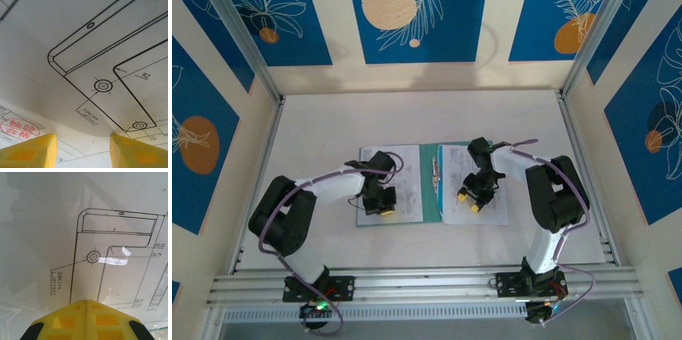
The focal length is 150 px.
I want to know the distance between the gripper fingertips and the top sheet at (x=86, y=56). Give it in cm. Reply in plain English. The gap from the gripper tips to the top sheet at (x=86, y=56) is around 6.2 centimeters.
